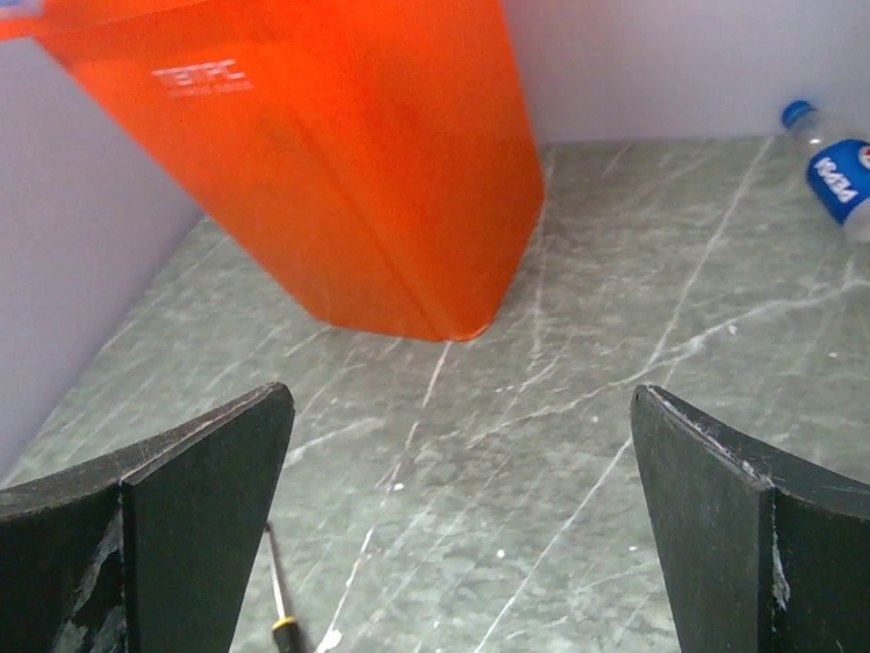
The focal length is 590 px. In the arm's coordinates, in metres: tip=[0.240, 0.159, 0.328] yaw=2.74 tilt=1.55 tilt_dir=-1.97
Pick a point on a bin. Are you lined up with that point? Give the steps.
Bin: at (326, 112)
Spot straight below the gripper: (637, 644)
Error right in the image ≈ -0.110 m
Error up in the image ≈ 0.252 m
Image right, in the arm's axes = (cos(yaw), sin(yaw)) = (cos(2.74), sin(2.74)) = (-0.920, 0.391)
Image up, in the arm's axes = (-sin(yaw), cos(yaw)) = (-0.391, -0.920)
Move = error right × image right + error up × image up = -0.110 × (-0.920, 0.391) + 0.252 × (-0.391, -0.920) = (0.003, -0.275) m
Target = tip + move = (0.240, 0.159) + (0.003, -0.275) = (0.243, -0.116) m
Length of the move = √(0.003² + (-0.275)²) = 0.275 m
Lined up (within 0.02 m)? 0.275 ≥ 0.02, so no
